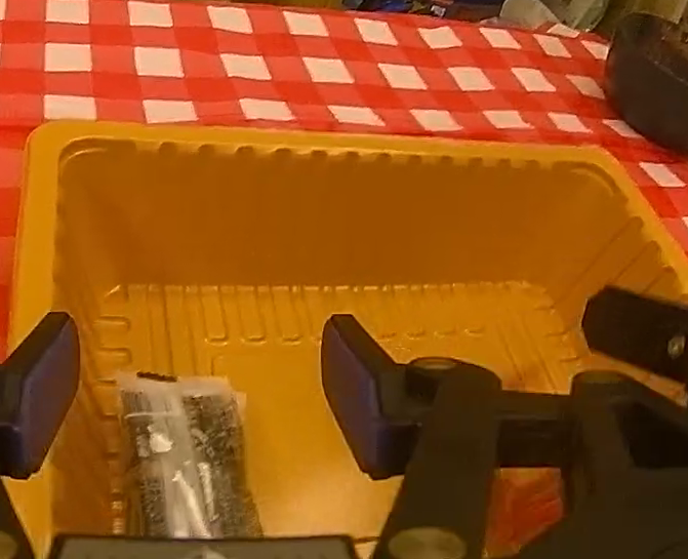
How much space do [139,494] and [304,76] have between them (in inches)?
12.53

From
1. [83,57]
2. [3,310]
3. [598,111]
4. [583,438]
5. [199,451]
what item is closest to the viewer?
[583,438]

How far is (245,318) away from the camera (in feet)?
1.075

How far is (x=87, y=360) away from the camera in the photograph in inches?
10.62

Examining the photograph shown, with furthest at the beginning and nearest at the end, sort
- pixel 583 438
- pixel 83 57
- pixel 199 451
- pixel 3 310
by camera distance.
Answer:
pixel 83 57 → pixel 3 310 → pixel 199 451 → pixel 583 438

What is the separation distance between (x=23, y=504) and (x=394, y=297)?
219 millimetres

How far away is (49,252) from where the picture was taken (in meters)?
0.236

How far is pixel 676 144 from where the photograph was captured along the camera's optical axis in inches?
21.02

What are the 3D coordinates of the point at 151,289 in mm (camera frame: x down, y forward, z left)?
(5, 324, 83)

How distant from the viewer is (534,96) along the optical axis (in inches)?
21.17

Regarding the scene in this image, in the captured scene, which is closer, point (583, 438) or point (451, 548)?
point (451, 548)

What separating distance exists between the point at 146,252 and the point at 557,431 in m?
0.246

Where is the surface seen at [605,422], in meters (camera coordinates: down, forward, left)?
(0.019, 0.092, -0.033)

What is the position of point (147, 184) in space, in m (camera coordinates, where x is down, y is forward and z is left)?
(-0.038, 0.299, 0.079)

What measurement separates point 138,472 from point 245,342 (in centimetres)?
9.2

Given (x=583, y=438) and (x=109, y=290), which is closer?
(x=583, y=438)

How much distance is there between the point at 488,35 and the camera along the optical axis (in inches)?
23.19

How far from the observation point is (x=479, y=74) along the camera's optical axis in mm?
542

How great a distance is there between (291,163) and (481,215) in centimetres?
10.0

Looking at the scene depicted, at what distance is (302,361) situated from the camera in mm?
322

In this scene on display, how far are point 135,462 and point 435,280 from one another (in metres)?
0.181

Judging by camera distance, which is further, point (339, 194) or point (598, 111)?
point (598, 111)

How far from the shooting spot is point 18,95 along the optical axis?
0.386 metres
